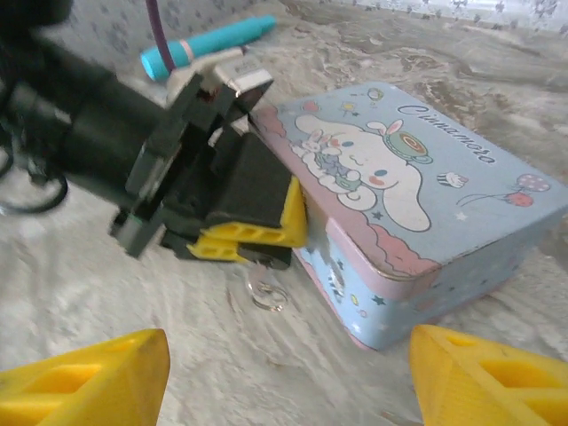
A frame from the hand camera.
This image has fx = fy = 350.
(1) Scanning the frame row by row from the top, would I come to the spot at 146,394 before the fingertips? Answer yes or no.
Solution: No.
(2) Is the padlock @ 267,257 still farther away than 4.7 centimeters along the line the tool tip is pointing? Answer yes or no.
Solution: yes
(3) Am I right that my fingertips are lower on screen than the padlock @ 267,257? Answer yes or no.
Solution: Yes.
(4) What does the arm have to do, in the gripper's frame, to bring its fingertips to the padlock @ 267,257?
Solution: Move the gripper 1.1 centimeters left, 3.5 centimeters down and 9.8 centimeters forward.
